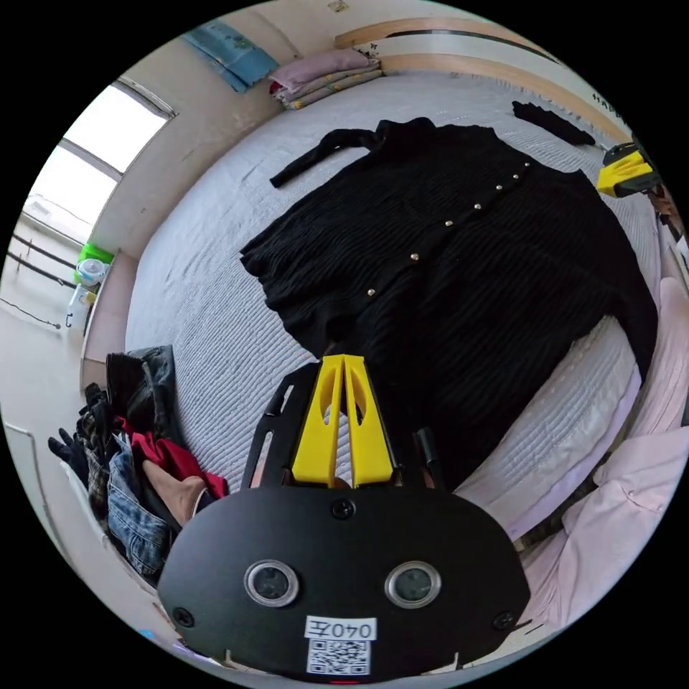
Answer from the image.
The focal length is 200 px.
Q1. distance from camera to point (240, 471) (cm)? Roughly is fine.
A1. 23 cm

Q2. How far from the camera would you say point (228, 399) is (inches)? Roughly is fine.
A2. 11 in

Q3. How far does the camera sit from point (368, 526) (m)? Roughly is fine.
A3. 0.04 m

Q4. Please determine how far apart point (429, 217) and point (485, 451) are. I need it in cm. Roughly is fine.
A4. 26 cm

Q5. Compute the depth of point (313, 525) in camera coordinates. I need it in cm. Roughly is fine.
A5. 4 cm

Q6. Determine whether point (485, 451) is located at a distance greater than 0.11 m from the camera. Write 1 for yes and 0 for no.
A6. 1

